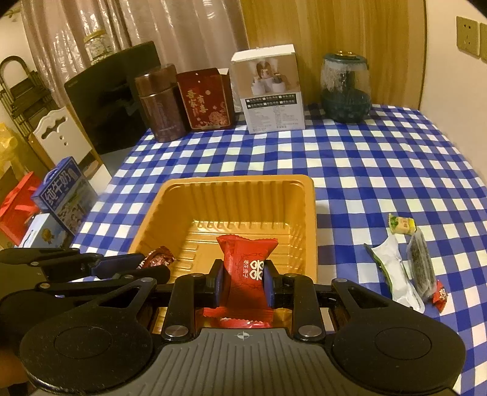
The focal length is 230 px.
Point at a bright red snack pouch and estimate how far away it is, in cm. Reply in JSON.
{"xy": [242, 300], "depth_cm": 13.0}
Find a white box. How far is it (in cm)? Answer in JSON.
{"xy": [264, 75], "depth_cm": 40.2}
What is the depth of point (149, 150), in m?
0.553
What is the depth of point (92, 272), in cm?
15.4
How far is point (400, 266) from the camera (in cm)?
21.3
